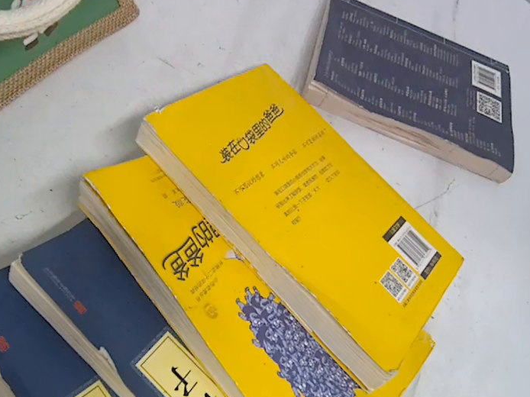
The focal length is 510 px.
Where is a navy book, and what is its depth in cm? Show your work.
Pixel: (396, 77)
Endpoints: (315, 44), (512, 127)
Span in pixels = sqrt((512 - 315)^2 + (127 - 44)^2) = 214 px
Actual span: about 18.3 cm
Depth = focal length * actual span / span in pixels = 510 * 18.3 / 214 = 43.6 cm
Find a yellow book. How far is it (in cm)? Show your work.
Pixel: (355, 262)
Endpoints: (200, 92), (427, 338)
Span in pixels = sqrt((427 - 200)^2 + (338 - 92)^2) = 335 px
Actual span: about 20.8 cm
Depth = focal length * actual span / span in pixels = 510 * 20.8 / 335 = 31.7 cm
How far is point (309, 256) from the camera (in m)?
0.315
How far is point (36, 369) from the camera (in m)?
0.253
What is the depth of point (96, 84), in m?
0.388
